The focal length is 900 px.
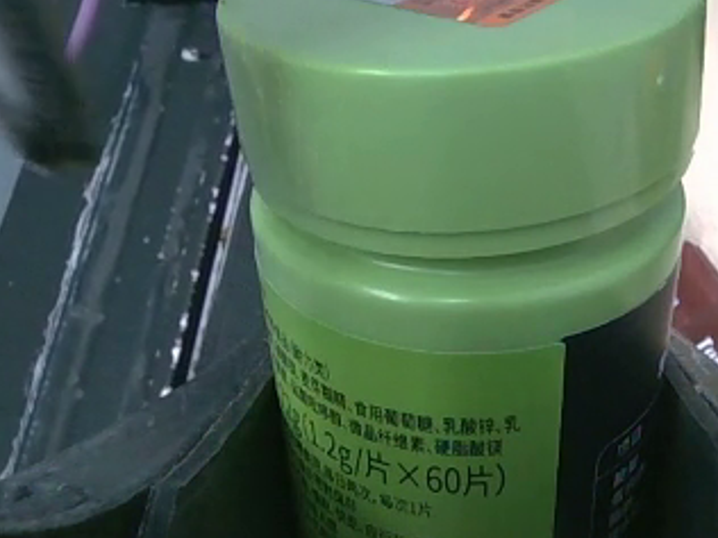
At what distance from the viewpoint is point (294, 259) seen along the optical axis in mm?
89

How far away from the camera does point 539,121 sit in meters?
0.072

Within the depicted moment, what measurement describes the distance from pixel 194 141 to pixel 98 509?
1.209ft

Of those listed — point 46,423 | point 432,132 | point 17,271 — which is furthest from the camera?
point 17,271

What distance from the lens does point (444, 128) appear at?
7.3cm

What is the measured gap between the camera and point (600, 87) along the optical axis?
0.073m

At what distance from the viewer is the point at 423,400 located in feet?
0.293

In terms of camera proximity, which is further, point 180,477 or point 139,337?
point 139,337

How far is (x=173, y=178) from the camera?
42.2 centimetres

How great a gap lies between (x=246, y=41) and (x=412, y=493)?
0.162 ft

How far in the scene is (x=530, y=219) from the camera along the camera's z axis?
7.7cm

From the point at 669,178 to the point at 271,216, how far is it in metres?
0.040

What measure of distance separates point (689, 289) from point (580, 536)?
211 millimetres

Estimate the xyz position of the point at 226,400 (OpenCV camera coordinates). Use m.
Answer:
(-0.015, 0.015, 0.105)

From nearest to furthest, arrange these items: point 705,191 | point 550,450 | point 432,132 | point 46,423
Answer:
1. point 432,132
2. point 550,450
3. point 705,191
4. point 46,423

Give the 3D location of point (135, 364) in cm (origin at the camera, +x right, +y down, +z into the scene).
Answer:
(-9.1, 3.9, 38.9)

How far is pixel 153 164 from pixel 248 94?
358 millimetres

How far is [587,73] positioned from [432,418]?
0.038 metres

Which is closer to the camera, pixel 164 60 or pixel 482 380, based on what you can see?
pixel 482 380

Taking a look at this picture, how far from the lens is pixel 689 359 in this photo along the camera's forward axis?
4.56 inches

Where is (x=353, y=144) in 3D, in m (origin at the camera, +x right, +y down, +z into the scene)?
(0.000, -0.011, 0.076)

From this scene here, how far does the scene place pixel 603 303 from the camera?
86mm

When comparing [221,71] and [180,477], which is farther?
[221,71]
